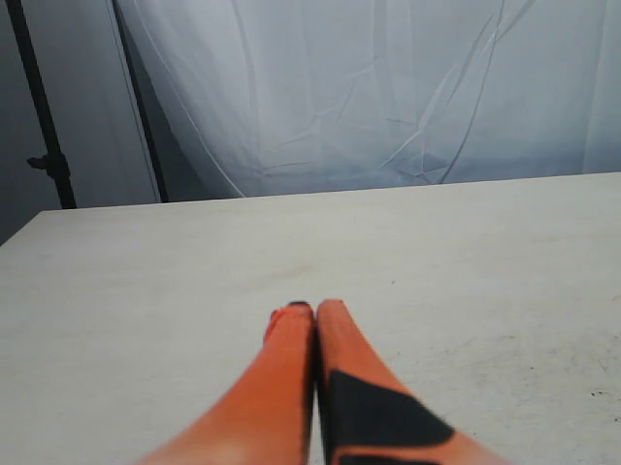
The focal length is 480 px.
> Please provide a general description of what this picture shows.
The picture shows an orange-red and black gripper over a pale, largely bare tabletop, with a small red object near its tips and a translucent sheet and dark poles in the background.
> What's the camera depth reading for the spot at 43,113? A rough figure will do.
~0.75 m
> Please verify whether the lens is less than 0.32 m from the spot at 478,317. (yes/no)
No
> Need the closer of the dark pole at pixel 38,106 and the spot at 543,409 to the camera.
The spot at 543,409
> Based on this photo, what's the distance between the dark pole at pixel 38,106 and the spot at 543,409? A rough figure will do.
~0.77 m
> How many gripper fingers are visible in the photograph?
Two gripper fingers are visible.
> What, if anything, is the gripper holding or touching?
A small red object is partly visible at the gripper's tips, but it is unclear whether the gripper is holding or touching it.
